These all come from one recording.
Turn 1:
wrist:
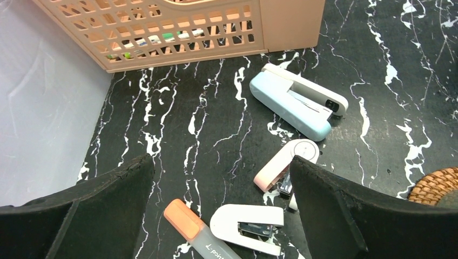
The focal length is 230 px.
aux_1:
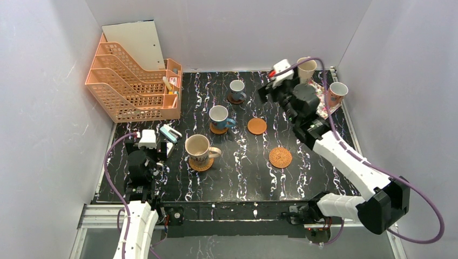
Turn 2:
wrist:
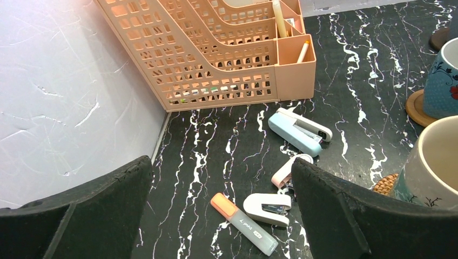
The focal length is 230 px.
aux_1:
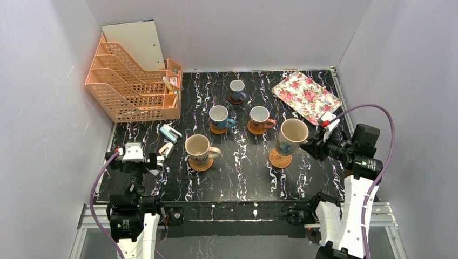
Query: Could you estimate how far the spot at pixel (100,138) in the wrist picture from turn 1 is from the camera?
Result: ~32.1 centimeters.
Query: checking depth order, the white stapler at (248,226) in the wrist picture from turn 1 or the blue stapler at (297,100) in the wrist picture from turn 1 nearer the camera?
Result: The white stapler.
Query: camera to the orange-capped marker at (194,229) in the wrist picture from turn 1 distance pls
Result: ~22.5 centimeters.
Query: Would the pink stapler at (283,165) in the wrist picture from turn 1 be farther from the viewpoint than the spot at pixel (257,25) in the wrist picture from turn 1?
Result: No.
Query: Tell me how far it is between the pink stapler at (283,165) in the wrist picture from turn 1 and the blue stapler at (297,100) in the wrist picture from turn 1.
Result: ~7.2 centimeters.
